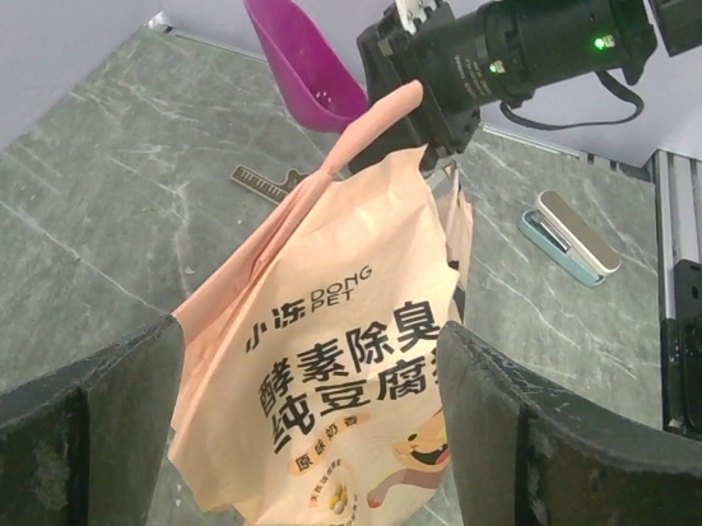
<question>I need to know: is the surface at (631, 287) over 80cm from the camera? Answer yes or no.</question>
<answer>no</answer>
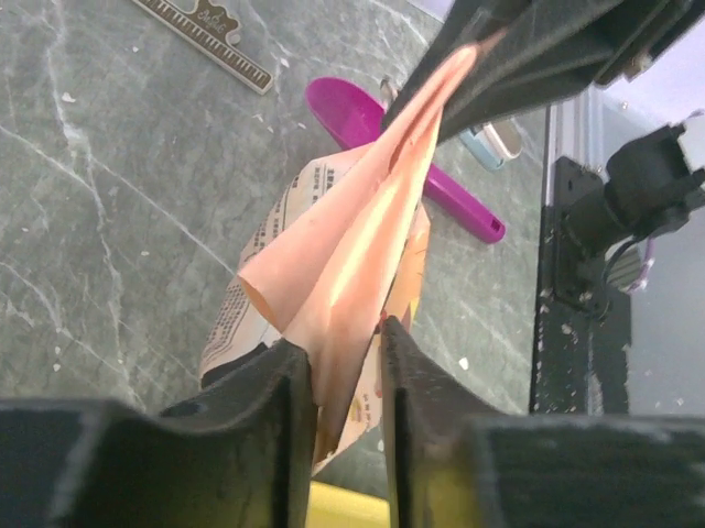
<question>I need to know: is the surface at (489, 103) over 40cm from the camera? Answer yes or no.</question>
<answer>no</answer>
